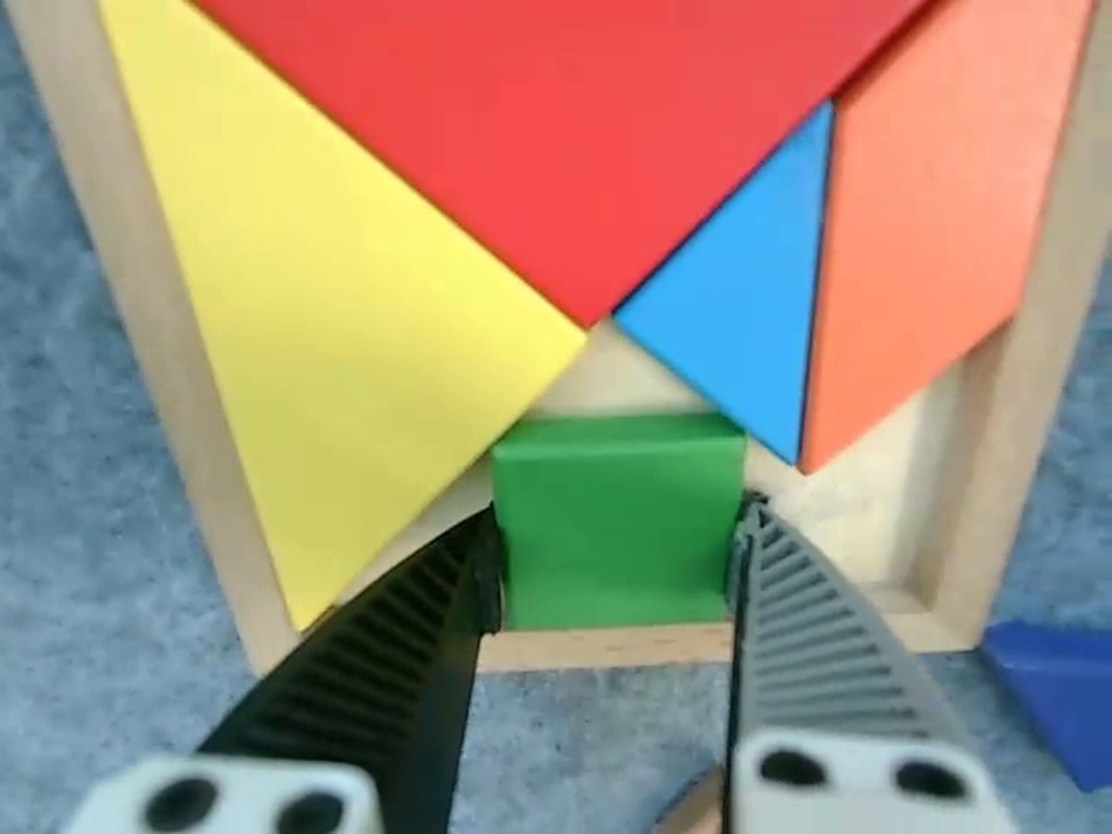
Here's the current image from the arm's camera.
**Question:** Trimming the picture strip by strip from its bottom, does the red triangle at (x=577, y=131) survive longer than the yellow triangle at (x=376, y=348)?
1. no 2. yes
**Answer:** 2

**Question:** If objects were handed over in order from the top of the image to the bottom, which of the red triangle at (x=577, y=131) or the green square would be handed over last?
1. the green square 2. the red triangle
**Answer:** 1

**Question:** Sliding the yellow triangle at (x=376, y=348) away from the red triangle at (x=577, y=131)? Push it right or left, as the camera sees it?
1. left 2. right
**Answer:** 1

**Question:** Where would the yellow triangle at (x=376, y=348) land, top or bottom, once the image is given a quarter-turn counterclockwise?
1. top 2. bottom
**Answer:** 2

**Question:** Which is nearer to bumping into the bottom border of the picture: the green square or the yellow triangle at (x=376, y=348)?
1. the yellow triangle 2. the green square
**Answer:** 2

